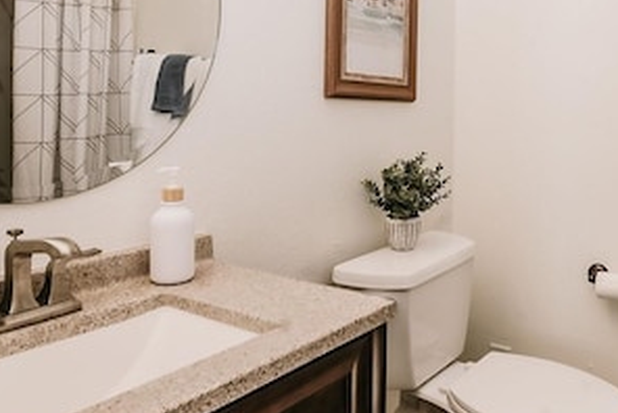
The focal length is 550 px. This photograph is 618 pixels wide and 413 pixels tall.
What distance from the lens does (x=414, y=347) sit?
1.43 m

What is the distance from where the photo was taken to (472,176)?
190 centimetres

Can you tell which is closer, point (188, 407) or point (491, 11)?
point (188, 407)

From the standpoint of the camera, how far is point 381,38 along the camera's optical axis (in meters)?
1.56

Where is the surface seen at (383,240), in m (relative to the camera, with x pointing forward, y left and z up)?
(1.71, -0.23, -0.10)

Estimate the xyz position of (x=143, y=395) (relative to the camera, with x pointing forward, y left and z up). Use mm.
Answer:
(712, 166, -197)

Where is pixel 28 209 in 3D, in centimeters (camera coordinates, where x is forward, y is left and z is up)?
(102, 42, 1)

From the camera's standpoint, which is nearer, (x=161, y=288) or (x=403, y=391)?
(x=161, y=288)

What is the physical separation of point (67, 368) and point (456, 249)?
0.94 metres

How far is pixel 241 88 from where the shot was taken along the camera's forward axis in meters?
1.27

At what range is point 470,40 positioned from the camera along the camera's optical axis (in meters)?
1.82

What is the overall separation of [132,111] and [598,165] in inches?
51.0

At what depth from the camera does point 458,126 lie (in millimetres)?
1913

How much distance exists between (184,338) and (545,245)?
1206 mm

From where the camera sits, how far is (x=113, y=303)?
40.2 inches

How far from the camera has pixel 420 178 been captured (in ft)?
5.05

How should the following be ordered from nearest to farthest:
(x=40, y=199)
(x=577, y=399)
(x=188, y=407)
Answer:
(x=188, y=407), (x=40, y=199), (x=577, y=399)

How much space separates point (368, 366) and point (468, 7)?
1.37 meters

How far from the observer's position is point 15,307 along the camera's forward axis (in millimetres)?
946

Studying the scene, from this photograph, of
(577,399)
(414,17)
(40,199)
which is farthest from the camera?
(414,17)

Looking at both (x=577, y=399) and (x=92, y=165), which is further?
(x=577, y=399)

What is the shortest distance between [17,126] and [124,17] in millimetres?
262

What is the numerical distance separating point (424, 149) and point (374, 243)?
37 cm
